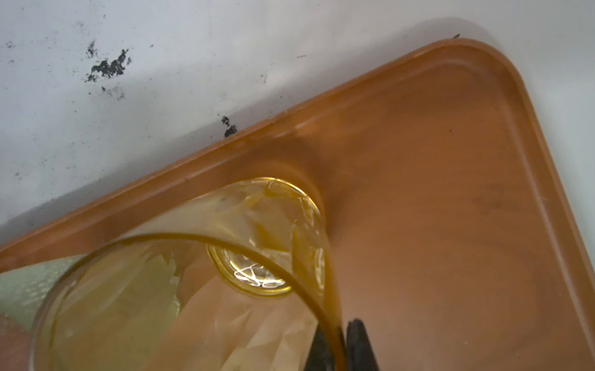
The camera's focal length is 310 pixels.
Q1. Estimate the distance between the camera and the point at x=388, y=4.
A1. Maybe 15.2 centimeters.

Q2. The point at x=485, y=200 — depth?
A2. Depth: 15.1 centimeters.

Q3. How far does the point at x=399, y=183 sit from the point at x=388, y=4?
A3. I get 8.9 centimeters.

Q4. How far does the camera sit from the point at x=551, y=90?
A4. Somewhere near 14.0 centimeters.

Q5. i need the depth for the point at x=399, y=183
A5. Its depth is about 16.0 centimeters.

